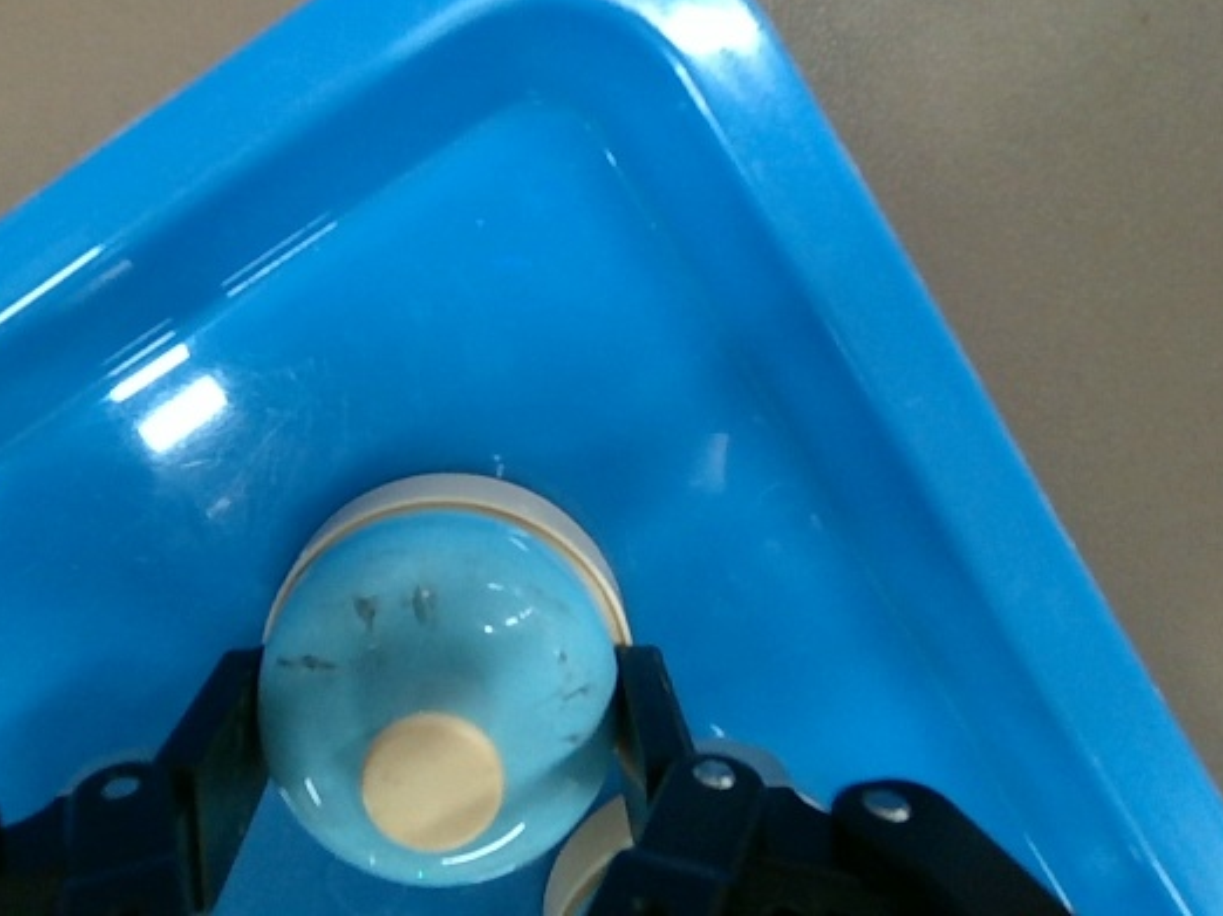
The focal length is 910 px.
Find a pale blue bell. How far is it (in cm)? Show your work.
Location: (432, 694)
Edge pixels: (262, 666), (614, 692)
Apparent size = sqrt((614 - 262)**2 + (692 - 666)**2) = 353 px
Real size ~ 5.5 cm
Depth = focal length * real size / apparent size = 910 * 5.5 / 353 = 14.2 cm
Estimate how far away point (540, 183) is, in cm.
15.5
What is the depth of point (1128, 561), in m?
0.163
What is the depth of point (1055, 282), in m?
0.156
